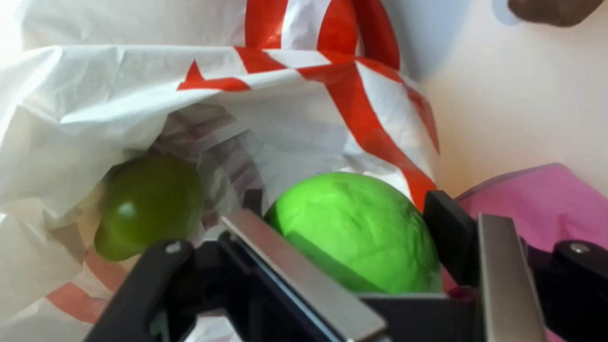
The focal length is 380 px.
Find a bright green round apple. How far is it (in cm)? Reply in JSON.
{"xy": [356, 231], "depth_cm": 12.3}
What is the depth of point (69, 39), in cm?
17.6
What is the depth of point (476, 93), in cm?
25.8
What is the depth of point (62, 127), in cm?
15.8
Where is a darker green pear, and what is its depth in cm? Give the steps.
Position in the image: (152, 208)
Edges: (100, 219), (201, 185)
Span in the image = √((201 − 100)² + (219 − 185)²) = 107 px
Actual span ≈ 7.0 cm
Distance = focal length × actual span ÷ span in the image = 380 × 7.0 ÷ 107 = 24.9 cm
